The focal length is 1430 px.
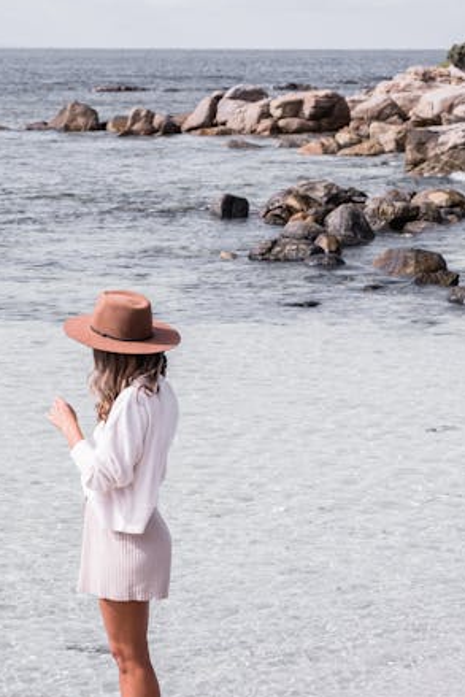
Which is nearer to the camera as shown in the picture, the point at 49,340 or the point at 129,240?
the point at 49,340

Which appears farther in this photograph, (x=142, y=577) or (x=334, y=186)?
(x=334, y=186)

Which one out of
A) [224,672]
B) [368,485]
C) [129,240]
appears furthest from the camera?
[129,240]

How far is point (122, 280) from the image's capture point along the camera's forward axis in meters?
22.2

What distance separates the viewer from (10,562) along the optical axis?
29.8 ft

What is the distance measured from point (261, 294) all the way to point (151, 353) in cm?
1626

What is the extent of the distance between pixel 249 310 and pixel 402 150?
27.7 metres

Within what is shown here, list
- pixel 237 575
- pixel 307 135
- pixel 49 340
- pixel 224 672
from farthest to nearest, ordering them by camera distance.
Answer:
pixel 307 135 → pixel 49 340 → pixel 237 575 → pixel 224 672

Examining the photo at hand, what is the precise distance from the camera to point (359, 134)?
49.3 metres

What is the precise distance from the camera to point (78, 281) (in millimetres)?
22034

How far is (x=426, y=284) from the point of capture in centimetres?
2161

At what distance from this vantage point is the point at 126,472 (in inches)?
184

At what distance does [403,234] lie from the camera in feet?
90.6

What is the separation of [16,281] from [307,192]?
9296 mm

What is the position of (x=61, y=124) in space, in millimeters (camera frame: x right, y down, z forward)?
(-7081, -9236, 59397)

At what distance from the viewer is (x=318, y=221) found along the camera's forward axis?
2746 cm

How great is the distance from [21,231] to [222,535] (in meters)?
19.1

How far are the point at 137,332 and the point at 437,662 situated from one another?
143 inches

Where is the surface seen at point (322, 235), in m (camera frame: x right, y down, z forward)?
(1.57, -1.96, 25.02)

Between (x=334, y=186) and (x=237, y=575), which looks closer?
(x=237, y=575)

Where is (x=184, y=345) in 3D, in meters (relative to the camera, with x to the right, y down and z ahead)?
(-0.57, -0.04, 17.07)

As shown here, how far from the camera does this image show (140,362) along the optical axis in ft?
15.5

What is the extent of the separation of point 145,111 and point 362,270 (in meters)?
35.1
